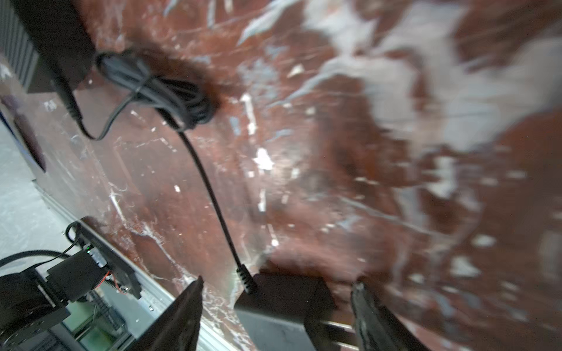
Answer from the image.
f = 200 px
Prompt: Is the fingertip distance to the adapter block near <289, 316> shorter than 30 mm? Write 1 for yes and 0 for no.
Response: 1

